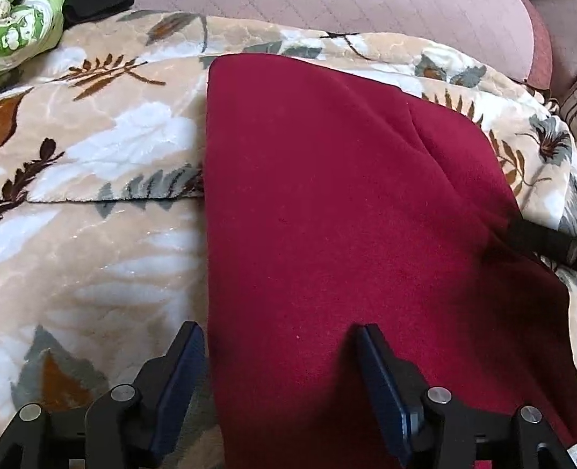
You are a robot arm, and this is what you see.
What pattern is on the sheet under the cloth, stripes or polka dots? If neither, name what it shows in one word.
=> Leaves
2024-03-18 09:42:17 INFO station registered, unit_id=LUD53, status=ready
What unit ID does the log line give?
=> The unit ID in the log line is LUD53.
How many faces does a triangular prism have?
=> Five faces
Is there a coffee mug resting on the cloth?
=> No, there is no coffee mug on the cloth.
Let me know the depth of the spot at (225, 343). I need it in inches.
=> Around 4.5 in.
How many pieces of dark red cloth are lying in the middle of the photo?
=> Just one
